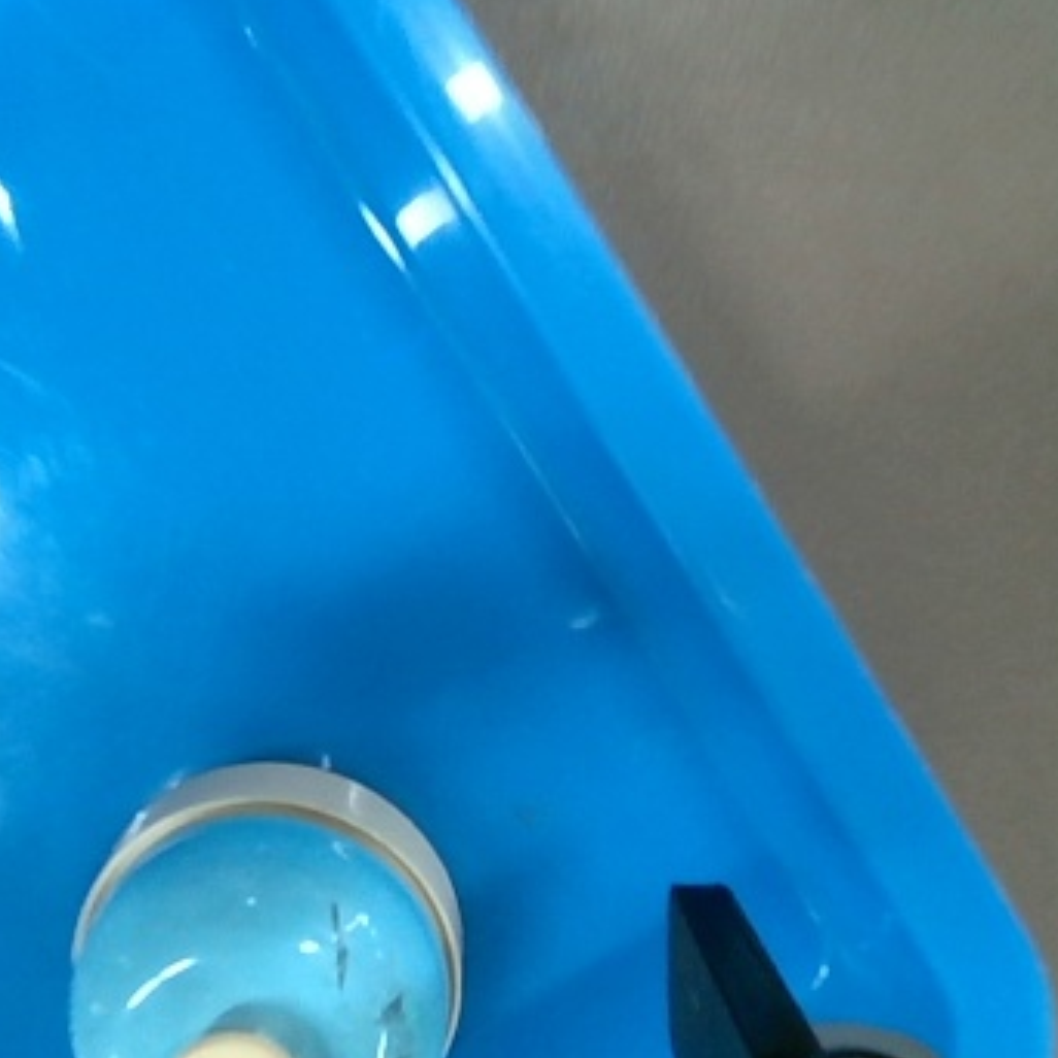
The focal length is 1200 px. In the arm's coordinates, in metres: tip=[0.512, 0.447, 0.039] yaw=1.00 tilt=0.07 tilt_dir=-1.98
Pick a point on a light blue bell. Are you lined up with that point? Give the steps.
Light blue bell: at (264, 1003)
Going straight down, the gripper lands at: (330, 849)
Error right in the picture ≈ -0.007 m
Error up in the picture ≈ -0.017 m
Picture right, in the arm's axes = (cos(yaw), sin(yaw)) = (cos(1.00), sin(1.00)) = (0.540, 0.841)
Picture up, in the arm's axes = (-sin(yaw), cos(yaw)) = (-0.841, 0.540)
Move = error right · picture right + error up · picture up = -0.007 · (0.540, 0.841) + (-0.017) · (-0.841, 0.540) = (0.011, -0.015) m
Target = tip + move = (0.512, 0.447) + (0.011, -0.015) = (0.523, 0.432) m
Length of the move = √(0.011² + (-0.015)²) = 0.019 m
Lined up (within 0.02 m)? 0.019 < 0.02, so yes
